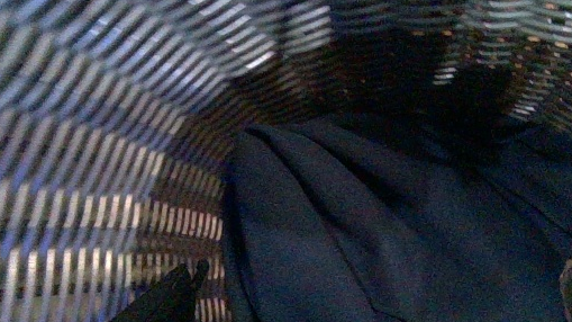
Prompt: Could you tell me how far to the left or right the woven basket located at (94, 122) is from the fingers? Measure in inches.
Response: left 4.4

Prompt: How far is the woven basket located at (94, 122) from where the picture was taken? Measure in inches. Number only.
Response: 7.7

